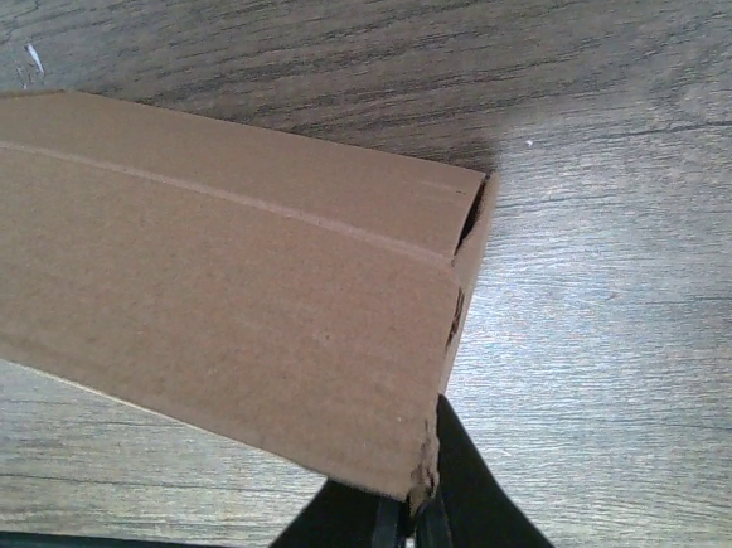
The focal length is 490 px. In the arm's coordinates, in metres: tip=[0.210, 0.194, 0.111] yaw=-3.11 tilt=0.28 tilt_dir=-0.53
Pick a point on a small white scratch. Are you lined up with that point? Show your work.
Small white scratch: pixel (29, 47)
Going straight down, the gripper lands at: (470, 264)
Gap right in the image ≈ -0.184 m
Gap up in the image ≈ 0.082 m
Image right, in the arm's axes = (cos(yaw), sin(yaw)) = (cos(-3.11), sin(-3.11)) = (-1.000, -0.032)
Image up, in the arm's axes = (-sin(yaw), cos(yaw)) = (0.032, -1.000)
Move = gap right × image right + gap up × image up = -0.184 × (-1.000, -0.032) + 0.082 × (0.032, -1.000) = (0.187, -0.076) m
New position = tip + move = (0.210, 0.194) + (0.187, -0.076) = (0.397, 0.118) m
Length of the move = √(0.187² + (-0.076)²) = 0.202 m
Lined up (within 0.02 m)? 0.202 ≥ 0.02, so no
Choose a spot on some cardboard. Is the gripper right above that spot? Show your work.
Cardboard: pixel (258, 286)
Going straight down, the gripper lands at: (470, 264)
Gap right in the image ≈ -0.029 m
Gap up in the image ≈ 0.026 m (measured parallel to the ground, though from here the point appears below the landing spot)
Image right, in the arm's axes = (cos(yaw), sin(yaw)) = (cos(-3.11), sin(-3.11)) = (-1.000, -0.032)
Image up, in the arm's axes = (-sin(yaw), cos(yaw)) = (0.032, -1.000)
Move = gap right × image right + gap up × image up = -0.029 × (-1.000, -0.032) + 0.026 × (0.032, -1.000) = (0.030, -0.025) m
New position = tip + move = (0.210, 0.194) + (0.030, -0.025) = (0.240, 0.169) m
Length of the move = √(0.030² + (-0.025)²) = 0.039 m
Lined up (within 0.02 m)? 0.039 ≥ 0.02, so no
